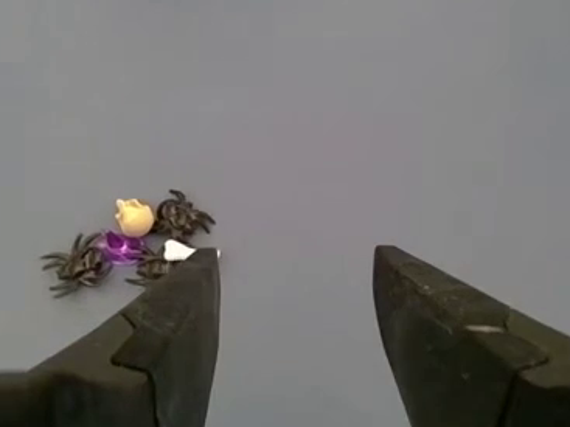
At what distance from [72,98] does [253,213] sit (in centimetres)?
12.5

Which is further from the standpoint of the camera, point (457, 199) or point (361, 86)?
point (361, 86)

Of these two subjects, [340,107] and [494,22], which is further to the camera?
[494,22]

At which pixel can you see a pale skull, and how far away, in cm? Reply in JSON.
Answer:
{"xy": [132, 216], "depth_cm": 22.8}

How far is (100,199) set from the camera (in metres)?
0.245

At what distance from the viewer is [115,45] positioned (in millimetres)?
286

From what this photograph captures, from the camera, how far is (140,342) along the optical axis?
6.5cm

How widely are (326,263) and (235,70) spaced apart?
121 mm

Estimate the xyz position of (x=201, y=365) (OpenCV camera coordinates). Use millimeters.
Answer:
(-14, 25, 84)

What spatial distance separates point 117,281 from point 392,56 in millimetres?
187

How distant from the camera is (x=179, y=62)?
0.280m

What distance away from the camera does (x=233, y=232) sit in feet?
0.780

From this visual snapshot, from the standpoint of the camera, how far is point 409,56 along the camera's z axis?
279 millimetres

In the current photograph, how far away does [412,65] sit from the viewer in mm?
277

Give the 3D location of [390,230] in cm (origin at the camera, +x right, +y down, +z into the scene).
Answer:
(4.8, 0.8, 23.8)

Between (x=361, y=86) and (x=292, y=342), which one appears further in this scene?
(x=361, y=86)

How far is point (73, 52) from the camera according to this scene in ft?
0.936
